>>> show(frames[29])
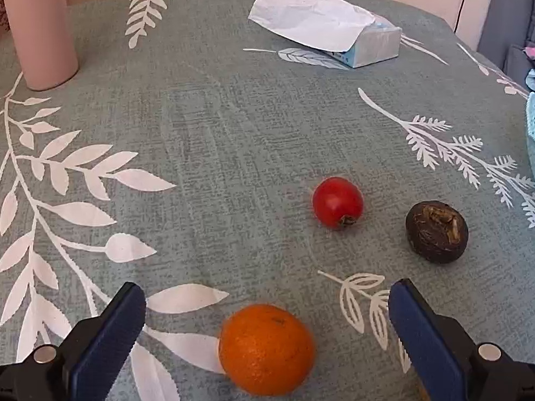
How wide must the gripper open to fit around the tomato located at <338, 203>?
29 mm
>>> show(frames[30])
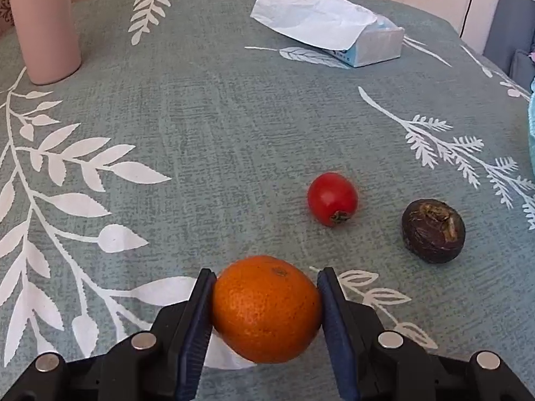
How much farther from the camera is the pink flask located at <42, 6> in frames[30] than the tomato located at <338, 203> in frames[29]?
50 mm
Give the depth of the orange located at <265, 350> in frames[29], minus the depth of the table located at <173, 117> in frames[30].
-130 mm
